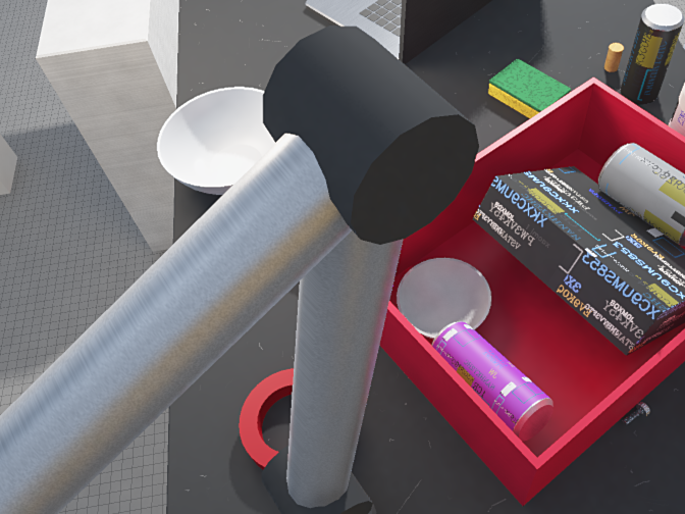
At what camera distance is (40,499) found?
0.296 metres

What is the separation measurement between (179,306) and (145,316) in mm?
15

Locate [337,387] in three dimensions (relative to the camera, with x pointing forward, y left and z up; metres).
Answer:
(0.394, 0.002, -0.075)

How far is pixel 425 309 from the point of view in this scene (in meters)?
0.798

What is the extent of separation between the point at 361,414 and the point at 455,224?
44.5cm

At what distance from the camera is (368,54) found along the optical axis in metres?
0.274

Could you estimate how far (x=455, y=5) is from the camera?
1.045m

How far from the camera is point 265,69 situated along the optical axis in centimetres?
108.5

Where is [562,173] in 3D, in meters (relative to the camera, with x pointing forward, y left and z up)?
(0.801, -0.263, 0.100)

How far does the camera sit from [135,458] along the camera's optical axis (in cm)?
174.9

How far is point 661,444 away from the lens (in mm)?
683

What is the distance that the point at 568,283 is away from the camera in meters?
0.682

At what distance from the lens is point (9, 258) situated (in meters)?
2.168

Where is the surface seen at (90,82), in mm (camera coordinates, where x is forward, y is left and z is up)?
(1579, 571, 397)
